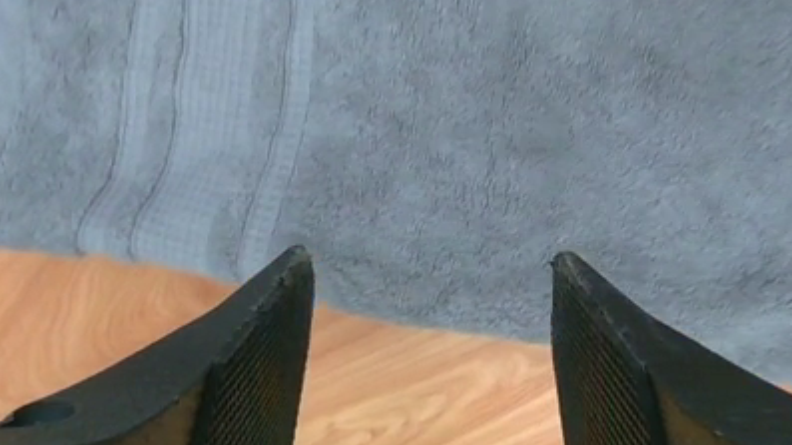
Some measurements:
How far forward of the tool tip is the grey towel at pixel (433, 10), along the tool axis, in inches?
4.8 inches
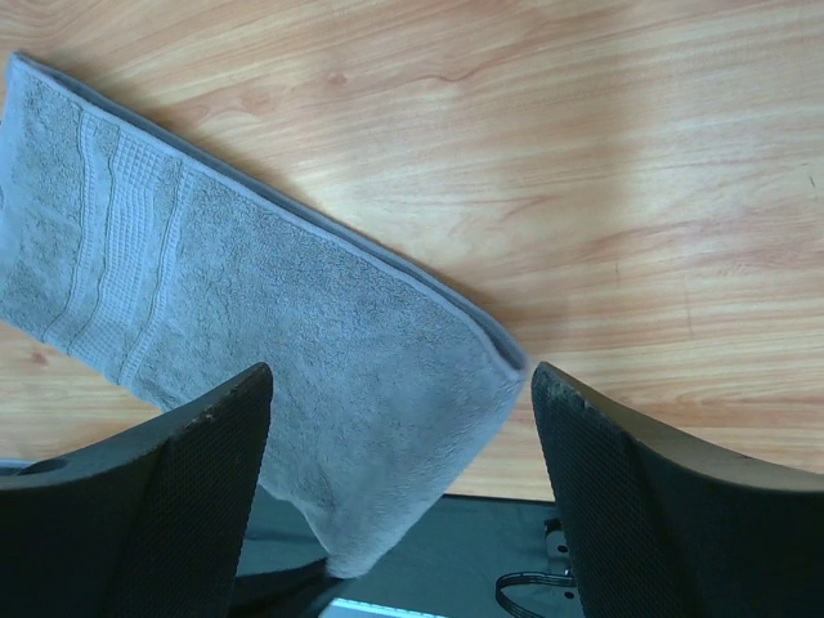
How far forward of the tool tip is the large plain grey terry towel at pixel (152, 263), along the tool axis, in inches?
5.5 inches
